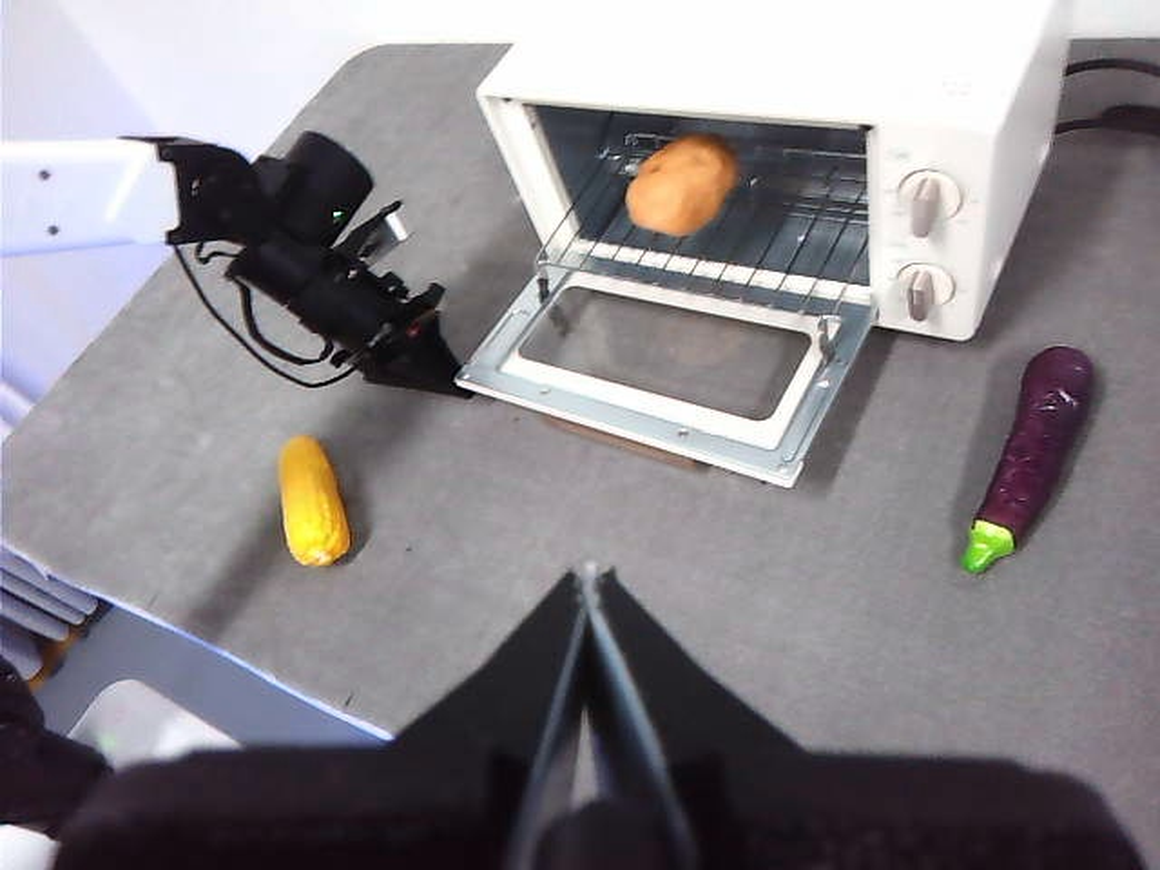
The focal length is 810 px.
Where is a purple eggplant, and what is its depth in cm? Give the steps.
Pixel: (1035, 444)
Edge pixels: (998, 560), (1071, 349)
Size in pixels = sqrt((1071 - 998)^2 + (560 - 349)^2) = 223 px
Physical size ≈ 15.0 cm
Distance = focal length * physical size / size in pixels = 810 * 15.0 / 223 = 54.5 cm
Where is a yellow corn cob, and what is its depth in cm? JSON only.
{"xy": [312, 501], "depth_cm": 64.3}
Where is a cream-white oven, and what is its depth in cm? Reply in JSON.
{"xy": [941, 91], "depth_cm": 45.6}
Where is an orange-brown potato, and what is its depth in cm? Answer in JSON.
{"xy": [682, 185], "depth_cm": 59.3}
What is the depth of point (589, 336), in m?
0.719
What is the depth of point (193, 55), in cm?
130.3
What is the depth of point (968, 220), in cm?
48.6
